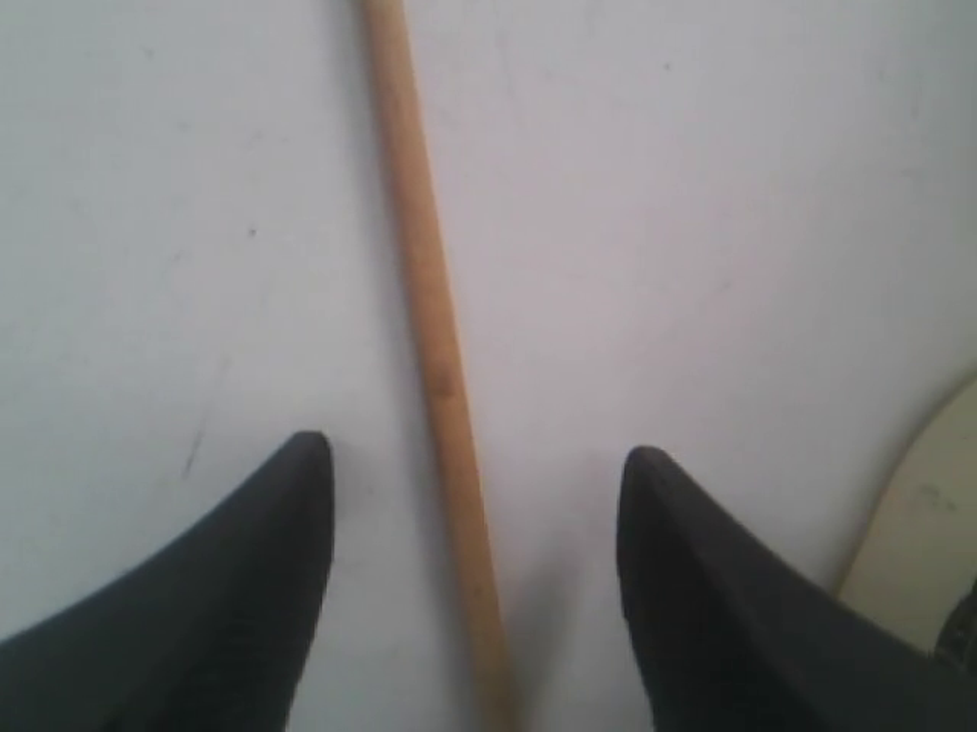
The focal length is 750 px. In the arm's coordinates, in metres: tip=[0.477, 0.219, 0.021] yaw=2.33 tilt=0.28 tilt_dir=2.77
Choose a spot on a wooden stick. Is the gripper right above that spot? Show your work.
Wooden stick: pixel (425, 273)
Where the gripper would land: (470, 508)
Offset right in the picture ≈ -0.007 m
Offset up in the picture ≈ 0.040 m
Picture right, in the arm's axes = (cos(yaw), sin(yaw)) = (cos(2.33), sin(2.33)) = (-0.688, 0.725)
Picture up, in the arm's axes = (-sin(yaw), cos(yaw)) = (-0.725, -0.688)
Move = offset right * picture right + offset up * picture up = -0.007 * (-0.688, 0.725) + 0.040 * (-0.725, -0.688) = (-0.024, -0.033) m
Goal = tip + move = (0.477, 0.219) + (-0.024, -0.033) = (0.453, 0.186) m
Distance to move = sqrt((-0.024)^2 + (-0.033)^2) = 0.041 m
Lined up (within 0.02 m)? 0.041 >= 0.02, so no
